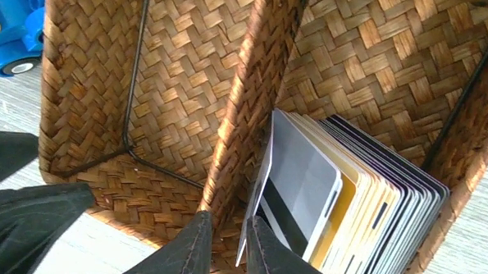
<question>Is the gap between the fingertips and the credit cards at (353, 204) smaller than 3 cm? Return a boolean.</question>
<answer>false</answer>
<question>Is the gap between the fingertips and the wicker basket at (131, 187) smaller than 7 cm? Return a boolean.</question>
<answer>false</answer>
